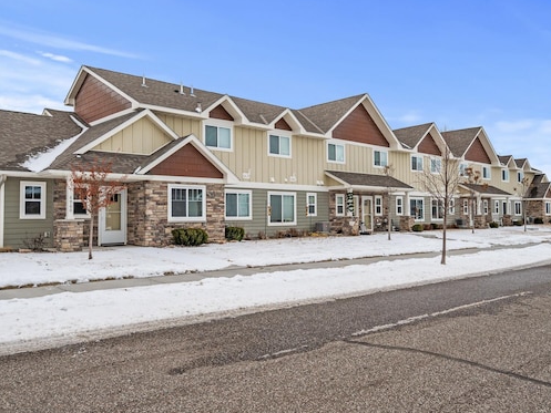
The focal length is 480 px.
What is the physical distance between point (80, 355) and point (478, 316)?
6.15m

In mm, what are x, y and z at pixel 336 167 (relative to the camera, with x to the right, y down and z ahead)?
(3759, -2406, 29980)

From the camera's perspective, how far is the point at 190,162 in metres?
20.3

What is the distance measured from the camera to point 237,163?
965 inches

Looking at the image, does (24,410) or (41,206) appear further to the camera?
(41,206)

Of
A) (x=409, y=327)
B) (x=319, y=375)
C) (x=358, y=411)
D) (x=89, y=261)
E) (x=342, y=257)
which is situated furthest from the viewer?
(x=342, y=257)

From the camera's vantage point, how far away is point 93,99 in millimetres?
23720

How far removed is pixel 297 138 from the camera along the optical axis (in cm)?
2773

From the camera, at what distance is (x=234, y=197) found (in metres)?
24.3

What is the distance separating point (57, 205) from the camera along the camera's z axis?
58.8 ft

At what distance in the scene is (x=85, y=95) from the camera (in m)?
24.5

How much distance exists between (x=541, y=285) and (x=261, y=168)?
15928 millimetres

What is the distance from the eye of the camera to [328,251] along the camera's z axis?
18.8 metres

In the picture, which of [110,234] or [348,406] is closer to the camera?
[348,406]

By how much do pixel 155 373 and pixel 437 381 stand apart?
2902mm

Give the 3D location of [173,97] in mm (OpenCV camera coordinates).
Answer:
(-5016, -5350, 23628)

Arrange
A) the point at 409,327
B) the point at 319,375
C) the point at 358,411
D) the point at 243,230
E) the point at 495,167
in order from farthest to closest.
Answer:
the point at 495,167, the point at 243,230, the point at 409,327, the point at 319,375, the point at 358,411

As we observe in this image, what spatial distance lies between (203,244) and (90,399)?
15958 mm

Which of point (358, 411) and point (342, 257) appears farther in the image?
point (342, 257)

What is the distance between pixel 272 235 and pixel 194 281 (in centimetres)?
1440

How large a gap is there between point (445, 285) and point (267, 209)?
14.6 m

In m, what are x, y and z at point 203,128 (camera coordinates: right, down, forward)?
(-3.50, -3.78, 23.41)

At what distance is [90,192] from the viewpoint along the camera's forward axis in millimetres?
14953
